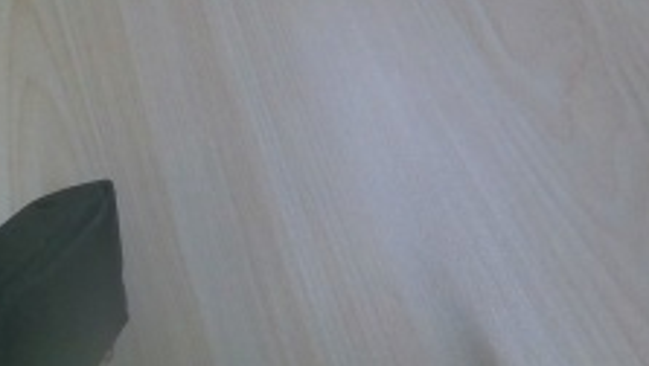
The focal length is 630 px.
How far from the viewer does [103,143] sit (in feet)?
0.704

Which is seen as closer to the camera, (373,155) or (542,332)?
(542,332)

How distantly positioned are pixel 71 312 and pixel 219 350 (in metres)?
0.110

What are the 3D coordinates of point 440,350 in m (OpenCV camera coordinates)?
(0.033, 0.047, 0.179)

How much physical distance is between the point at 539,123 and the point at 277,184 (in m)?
0.086

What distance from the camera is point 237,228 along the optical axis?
0.199 meters

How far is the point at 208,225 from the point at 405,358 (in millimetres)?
73

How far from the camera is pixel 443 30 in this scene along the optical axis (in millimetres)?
218

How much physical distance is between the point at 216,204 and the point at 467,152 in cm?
8.1

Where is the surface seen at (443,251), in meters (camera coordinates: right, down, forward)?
(0.036, 0.020, 0.189)

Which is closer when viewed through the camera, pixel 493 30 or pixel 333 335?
pixel 333 335

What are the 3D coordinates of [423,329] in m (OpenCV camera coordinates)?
(0.028, 0.042, 0.181)

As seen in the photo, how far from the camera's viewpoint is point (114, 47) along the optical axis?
22.9cm

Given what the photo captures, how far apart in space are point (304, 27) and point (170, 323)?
11.0 cm

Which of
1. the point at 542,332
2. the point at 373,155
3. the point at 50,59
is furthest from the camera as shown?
the point at 50,59

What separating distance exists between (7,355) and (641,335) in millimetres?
164

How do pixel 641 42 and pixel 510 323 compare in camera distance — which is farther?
pixel 641 42

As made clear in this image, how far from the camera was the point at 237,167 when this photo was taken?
0.678ft

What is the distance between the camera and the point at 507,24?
0.215 metres

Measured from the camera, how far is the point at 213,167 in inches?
8.17

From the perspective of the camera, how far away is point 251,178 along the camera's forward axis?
205mm

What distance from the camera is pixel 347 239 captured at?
0.635ft

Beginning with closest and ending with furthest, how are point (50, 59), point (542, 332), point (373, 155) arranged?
point (542, 332), point (373, 155), point (50, 59)
